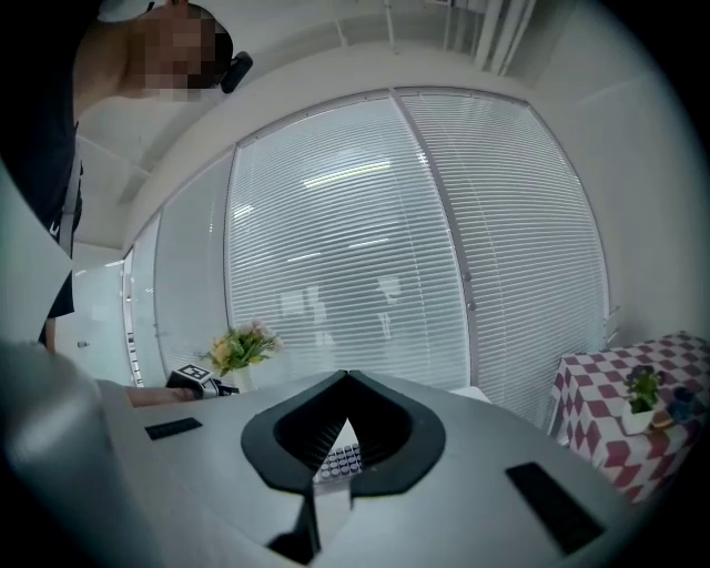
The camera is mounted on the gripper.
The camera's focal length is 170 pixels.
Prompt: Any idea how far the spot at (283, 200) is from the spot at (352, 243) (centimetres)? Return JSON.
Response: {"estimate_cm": 41.2}

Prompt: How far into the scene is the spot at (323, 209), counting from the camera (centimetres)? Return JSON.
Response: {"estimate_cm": 67.0}

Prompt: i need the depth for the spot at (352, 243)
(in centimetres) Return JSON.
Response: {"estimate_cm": 64.2}

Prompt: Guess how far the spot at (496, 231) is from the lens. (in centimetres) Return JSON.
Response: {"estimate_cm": 53.5}

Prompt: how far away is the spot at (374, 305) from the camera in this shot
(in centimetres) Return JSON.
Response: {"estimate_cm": 61.7}

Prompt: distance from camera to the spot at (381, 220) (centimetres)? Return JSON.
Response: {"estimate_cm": 62.6}

